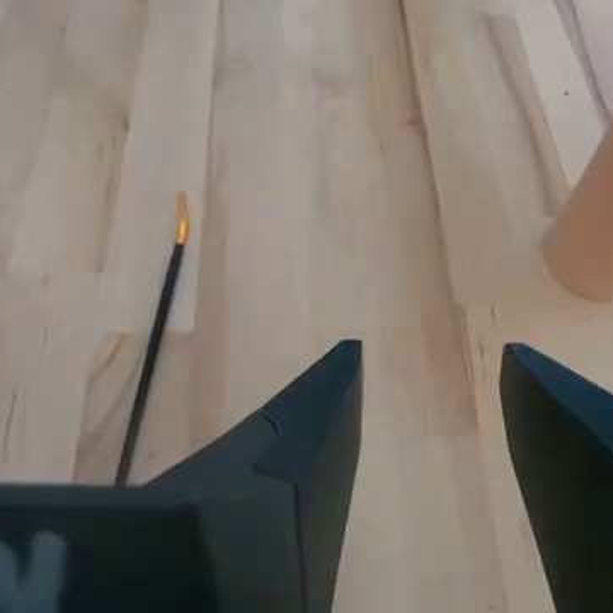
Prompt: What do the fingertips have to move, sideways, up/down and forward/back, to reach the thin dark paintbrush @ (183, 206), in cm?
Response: left 12.6 cm, then up 0.1 cm, then forward 21.1 cm

